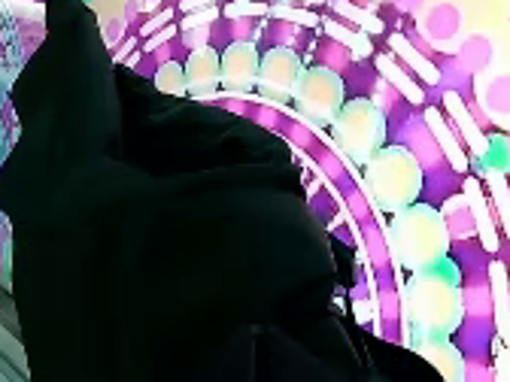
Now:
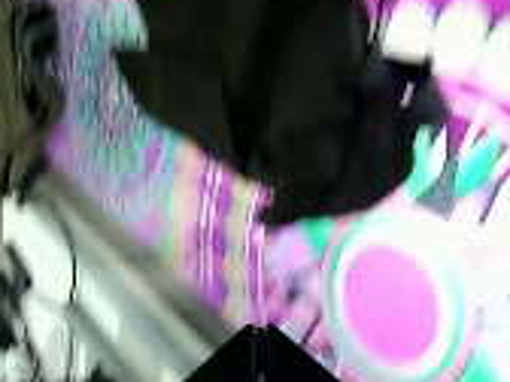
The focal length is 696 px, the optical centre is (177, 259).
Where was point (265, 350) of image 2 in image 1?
on the gripper
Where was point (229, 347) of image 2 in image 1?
on the gripper
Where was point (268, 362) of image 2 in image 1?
on the gripper
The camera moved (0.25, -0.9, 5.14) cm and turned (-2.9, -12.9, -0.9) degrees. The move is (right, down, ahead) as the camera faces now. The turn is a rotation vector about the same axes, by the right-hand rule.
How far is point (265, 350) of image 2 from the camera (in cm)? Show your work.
Same point in image 1: it moves with the camera, so can't triangulate
Depth ≈ 14.6 cm
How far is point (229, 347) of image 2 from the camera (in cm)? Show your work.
Same point in image 1: it moves with the camera, so can't triangulate
Depth ≈ 14.8 cm
